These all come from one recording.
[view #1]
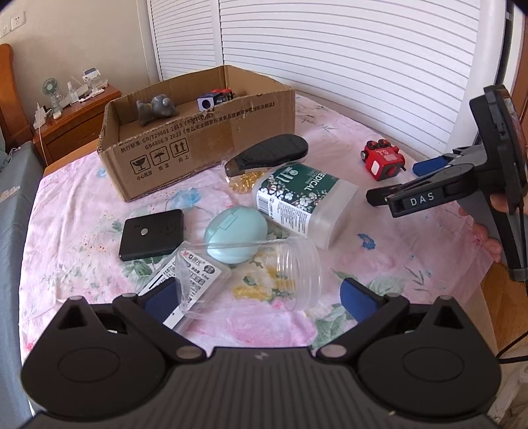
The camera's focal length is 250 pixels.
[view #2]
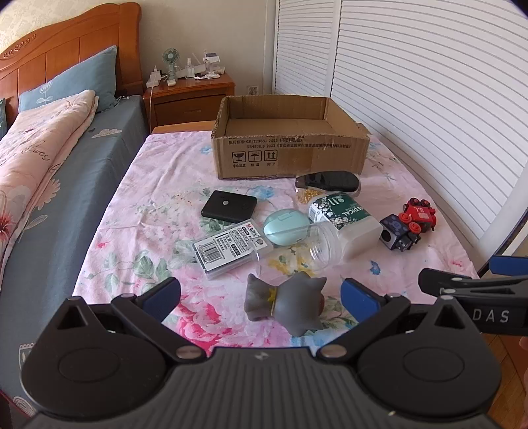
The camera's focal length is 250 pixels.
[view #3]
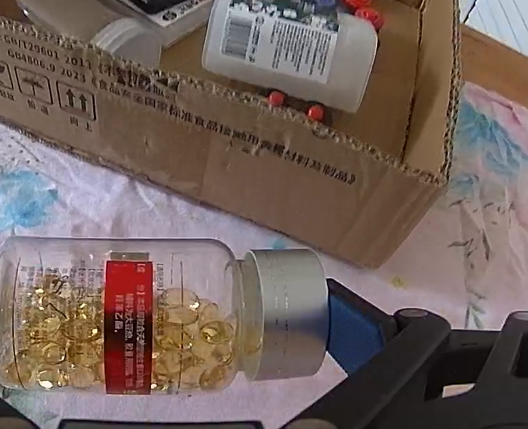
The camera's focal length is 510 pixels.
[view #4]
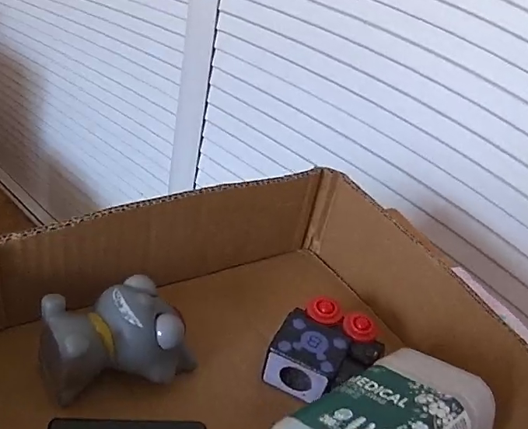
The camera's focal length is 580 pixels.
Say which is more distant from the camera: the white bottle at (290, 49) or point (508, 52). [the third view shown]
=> point (508, 52)
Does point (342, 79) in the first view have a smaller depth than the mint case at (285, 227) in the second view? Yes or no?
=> no
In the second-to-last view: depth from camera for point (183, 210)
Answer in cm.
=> 25.4 cm
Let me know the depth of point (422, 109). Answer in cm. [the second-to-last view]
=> 27.8 cm
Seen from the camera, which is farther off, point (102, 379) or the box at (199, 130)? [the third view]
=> the box at (199, 130)
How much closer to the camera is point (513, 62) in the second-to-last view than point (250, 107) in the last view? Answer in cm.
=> 28.3 cm
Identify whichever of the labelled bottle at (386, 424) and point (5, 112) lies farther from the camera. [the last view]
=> point (5, 112)
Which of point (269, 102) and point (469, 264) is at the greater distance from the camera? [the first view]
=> point (269, 102)
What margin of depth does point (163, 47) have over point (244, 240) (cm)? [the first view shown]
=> 82.0 cm
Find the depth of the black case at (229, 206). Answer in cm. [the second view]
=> 33.6 cm
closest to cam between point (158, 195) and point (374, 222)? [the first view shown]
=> point (374, 222)
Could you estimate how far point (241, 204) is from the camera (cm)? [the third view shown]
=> 24.4 cm
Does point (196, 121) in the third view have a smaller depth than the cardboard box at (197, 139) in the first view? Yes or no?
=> yes
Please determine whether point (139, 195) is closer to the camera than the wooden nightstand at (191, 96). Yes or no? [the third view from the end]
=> yes
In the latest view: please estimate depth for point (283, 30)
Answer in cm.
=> 61.5 cm
